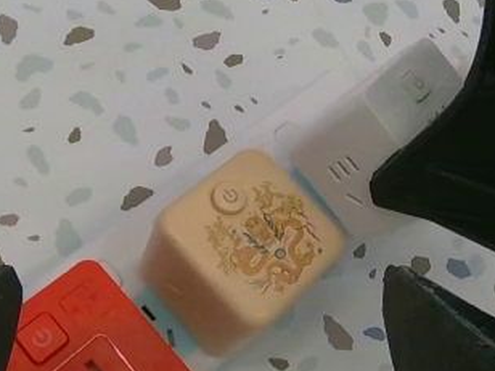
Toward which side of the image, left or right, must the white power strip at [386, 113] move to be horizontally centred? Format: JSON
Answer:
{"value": "left"}
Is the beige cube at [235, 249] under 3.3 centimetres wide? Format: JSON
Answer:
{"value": false}
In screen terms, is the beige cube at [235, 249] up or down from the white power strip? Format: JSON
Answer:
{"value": "down"}
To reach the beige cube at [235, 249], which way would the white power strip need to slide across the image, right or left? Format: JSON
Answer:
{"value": "left"}
